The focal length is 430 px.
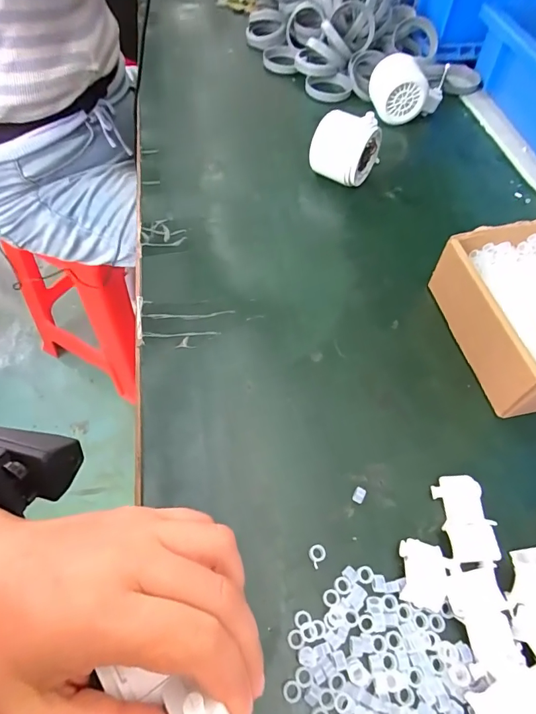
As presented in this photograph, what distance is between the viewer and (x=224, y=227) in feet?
1.310

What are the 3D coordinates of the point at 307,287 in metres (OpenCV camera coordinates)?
(0.033, -0.059, 0.369)

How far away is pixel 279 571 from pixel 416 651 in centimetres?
8.0

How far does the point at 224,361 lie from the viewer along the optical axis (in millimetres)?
317

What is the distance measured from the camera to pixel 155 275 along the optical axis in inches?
13.96

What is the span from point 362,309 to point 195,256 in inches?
5.87

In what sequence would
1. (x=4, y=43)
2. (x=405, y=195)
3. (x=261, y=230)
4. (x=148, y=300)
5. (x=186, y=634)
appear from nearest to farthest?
(x=186, y=634) < (x=148, y=300) < (x=261, y=230) < (x=405, y=195) < (x=4, y=43)

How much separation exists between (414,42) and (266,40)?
0.693 ft

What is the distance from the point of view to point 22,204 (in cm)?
66.0

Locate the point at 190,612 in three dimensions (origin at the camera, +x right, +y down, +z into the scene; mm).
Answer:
(-29, 96, 161)

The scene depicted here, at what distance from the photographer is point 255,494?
0.270 metres

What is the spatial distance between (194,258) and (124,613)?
279 millimetres

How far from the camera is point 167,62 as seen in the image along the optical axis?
621mm

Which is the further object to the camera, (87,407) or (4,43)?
(87,407)

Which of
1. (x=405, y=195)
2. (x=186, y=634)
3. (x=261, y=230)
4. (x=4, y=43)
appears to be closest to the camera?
(x=186, y=634)

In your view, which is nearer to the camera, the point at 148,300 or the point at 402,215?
the point at 148,300

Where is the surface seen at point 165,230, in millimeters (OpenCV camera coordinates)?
(-93, -115, 392)

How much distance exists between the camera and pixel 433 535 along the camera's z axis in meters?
0.259

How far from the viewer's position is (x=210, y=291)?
0.351m

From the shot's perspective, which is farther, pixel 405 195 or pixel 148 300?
pixel 405 195

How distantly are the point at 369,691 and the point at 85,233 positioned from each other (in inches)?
26.49

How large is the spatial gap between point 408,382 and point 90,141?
1.981 feet

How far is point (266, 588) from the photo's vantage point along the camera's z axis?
0.241 metres
